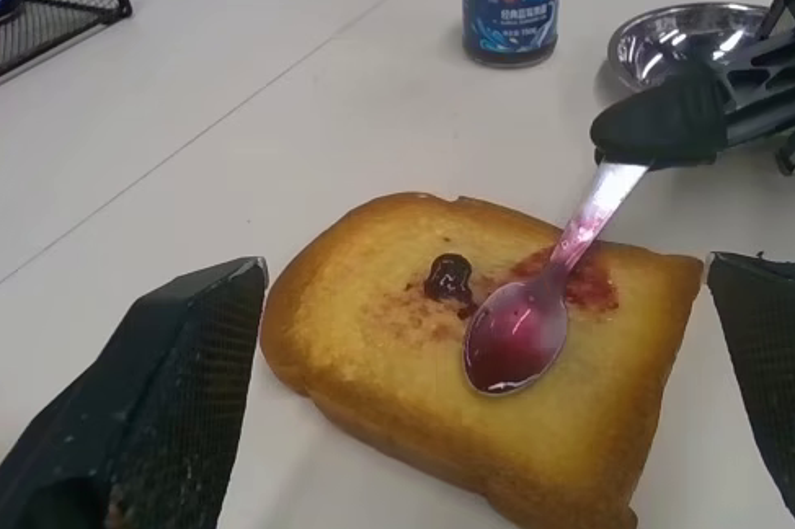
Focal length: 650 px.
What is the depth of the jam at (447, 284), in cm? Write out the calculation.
Physical span ≈ 1.6 cm
Edge pixels: (425, 284), (469, 284)
Span in pixels = 469 − 425 = 44 px
Distance from the camera = focal length × physical span / span in pixels = 650 × 1.6 / 44 = 23.6 cm
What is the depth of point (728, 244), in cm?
26.8
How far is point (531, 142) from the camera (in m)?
0.329
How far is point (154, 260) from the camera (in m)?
0.276
